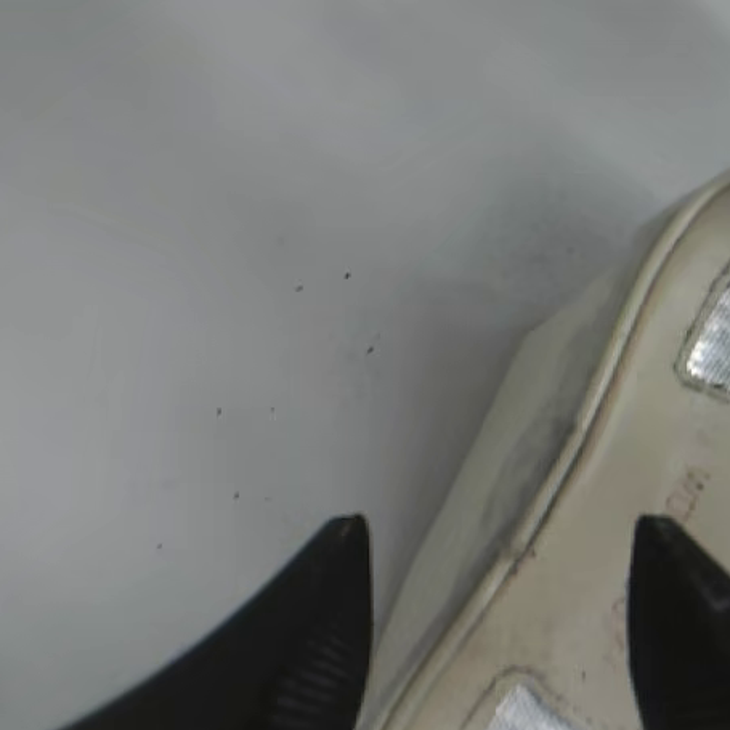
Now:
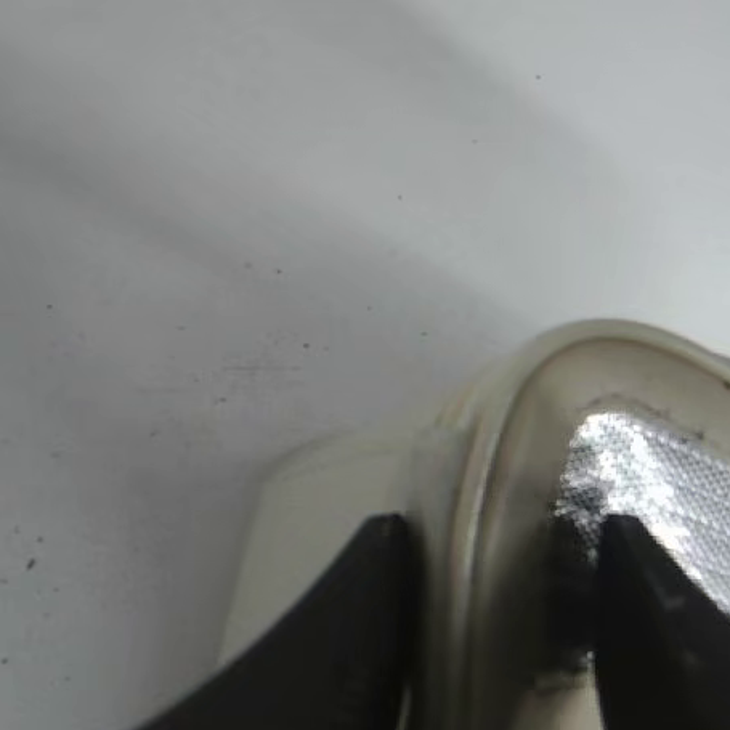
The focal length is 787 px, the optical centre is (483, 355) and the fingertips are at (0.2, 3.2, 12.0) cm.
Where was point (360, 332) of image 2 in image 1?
[602, 239]
